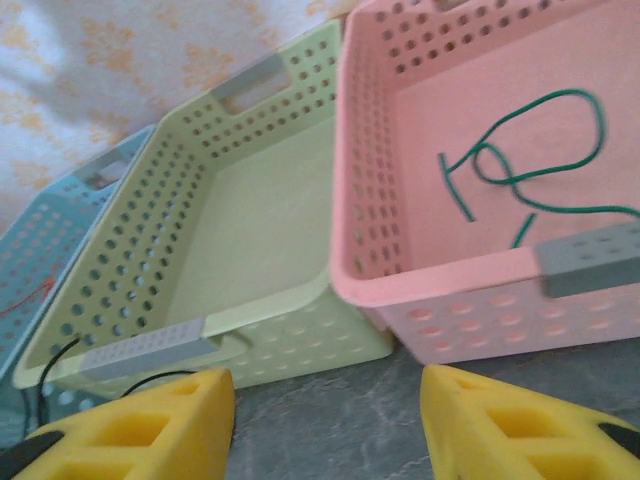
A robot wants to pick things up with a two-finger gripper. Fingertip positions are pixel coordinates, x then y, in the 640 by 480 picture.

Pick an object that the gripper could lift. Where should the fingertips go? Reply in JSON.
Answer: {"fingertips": [[503, 204], [507, 108]]}

